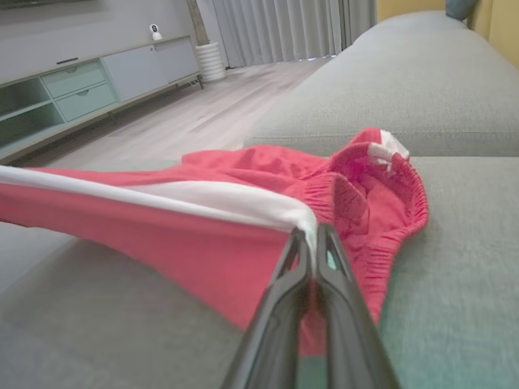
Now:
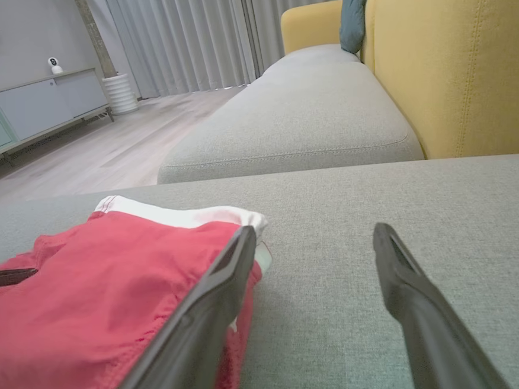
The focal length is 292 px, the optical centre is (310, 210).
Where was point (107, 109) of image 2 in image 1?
[198, 76]
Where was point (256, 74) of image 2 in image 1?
[343, 45]
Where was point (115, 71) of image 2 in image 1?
[208, 39]
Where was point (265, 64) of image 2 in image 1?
[353, 34]
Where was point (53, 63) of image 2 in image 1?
[153, 29]
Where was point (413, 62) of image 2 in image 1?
out of view
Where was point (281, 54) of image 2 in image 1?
[372, 23]
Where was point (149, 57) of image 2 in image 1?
[239, 26]
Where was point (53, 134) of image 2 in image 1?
[151, 98]
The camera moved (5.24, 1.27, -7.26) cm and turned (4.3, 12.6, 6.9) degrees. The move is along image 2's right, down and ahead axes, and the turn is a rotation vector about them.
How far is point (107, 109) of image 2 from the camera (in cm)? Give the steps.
In image 1: (198, 76)
Lens distortion: small
Without the rotation = (198, 76) rotated by (-4.3, -12.6, -6.9) degrees = (105, 107)
Parallax in x = 105 − 107 = -2 px, too small to triangulate
Depth ≈ 273.3 cm
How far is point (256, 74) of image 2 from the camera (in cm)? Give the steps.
In image 1: (343, 45)
Lens distortion: small
Without the rotation = (343, 45) rotated by (-4.3, -12.6, -6.9) degrees = (260, 73)
Parallax in x = 260 − 256 = 4 px, too small to triangulate
Depth ≈ 345.7 cm
